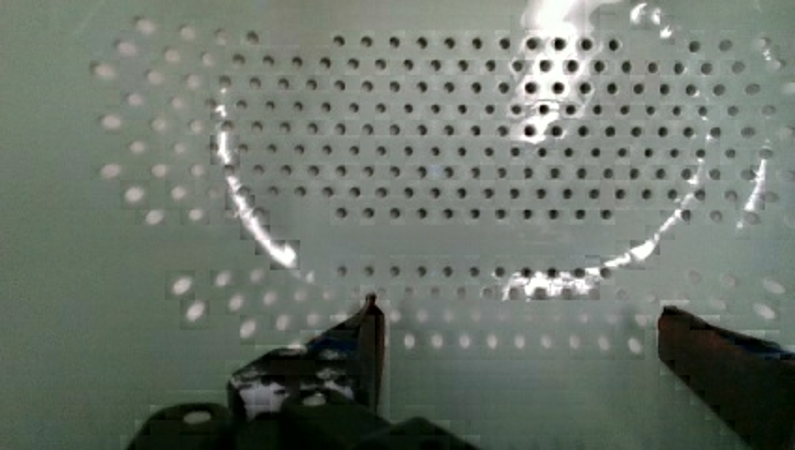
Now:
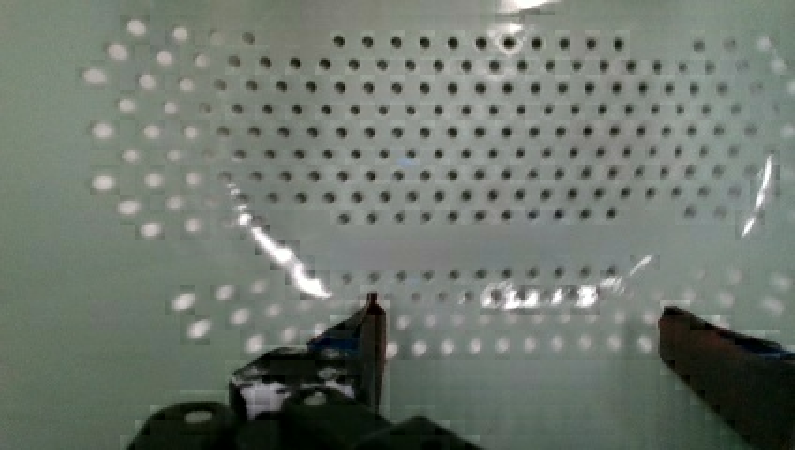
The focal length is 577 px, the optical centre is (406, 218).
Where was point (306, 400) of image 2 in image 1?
on the gripper
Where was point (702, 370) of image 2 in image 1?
on the gripper
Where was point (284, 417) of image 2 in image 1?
on the gripper
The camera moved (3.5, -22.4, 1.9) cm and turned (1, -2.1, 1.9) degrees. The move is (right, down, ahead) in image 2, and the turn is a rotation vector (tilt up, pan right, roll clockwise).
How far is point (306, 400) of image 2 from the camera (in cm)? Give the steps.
Match in image 1: it moves with the camera, so can't triangulate
Estimated depth ≈ 10.2 cm
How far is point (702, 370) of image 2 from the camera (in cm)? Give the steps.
Match in image 1: it moves with the camera, so can't triangulate
Estimated depth ≈ 14.8 cm
